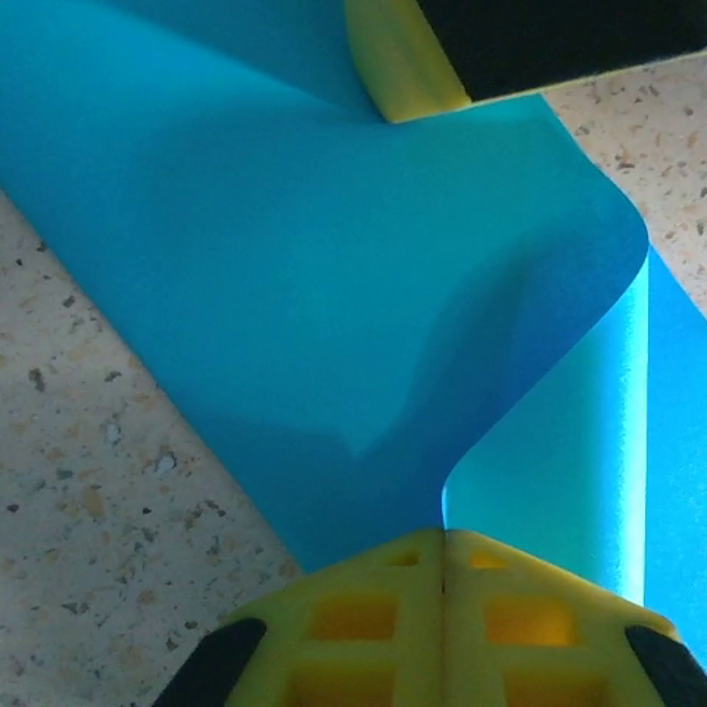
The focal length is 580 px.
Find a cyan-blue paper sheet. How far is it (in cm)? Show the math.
Location: (382, 312)
Endpoints: (225, 466), (597, 171)
Span in pixels = sqrt((597 - 225)**2 + (466 - 171)**2) = 475 px
Real span ~ 9.6 cm
Depth = focal length * real span / span in pixels = 580 * 9.6 / 475 = 11.7 cm
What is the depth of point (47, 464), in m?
0.103
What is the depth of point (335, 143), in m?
0.113
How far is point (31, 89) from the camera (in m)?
0.104
